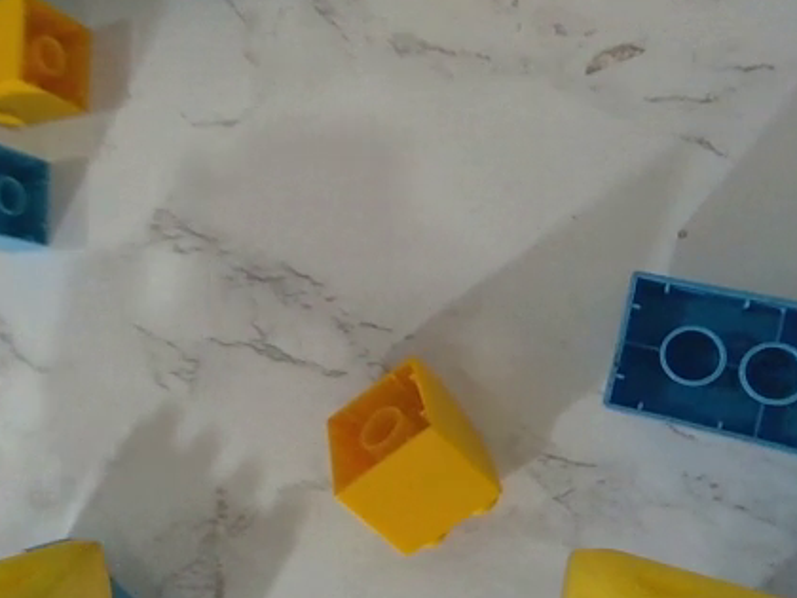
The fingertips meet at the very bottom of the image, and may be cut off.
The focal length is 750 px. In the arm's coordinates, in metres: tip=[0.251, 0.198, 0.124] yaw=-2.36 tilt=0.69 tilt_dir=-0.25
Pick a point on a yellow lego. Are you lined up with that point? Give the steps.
Yellow lego: at (414, 471)
Where the gripper would land if it went straight down: (496, 500)
Offset right in the image ≈ -0.017 m
Offset up in the image ≈ 0.007 m
Image right, in the arm's axes = (cos(yaw), sin(yaw)) = (cos(-2.36), sin(-2.36)) = (-0.710, -0.704)
Image up, in the arm's axes = (-sin(yaw), cos(yaw)) = (0.704, -0.710)
Move = offset right × image right + offset up × image up = -0.017 × (-0.710, -0.704) + 0.007 × (0.704, -0.710) = (0.017, 0.007) m
New position = tip + move = (0.251, 0.198) + (0.017, 0.007) = (0.268, 0.205) m
Length of the move = √(0.017² + 0.007²) = 0.018 m
Lined up (within 0.02 m)? 0.018 < 0.02, so yes
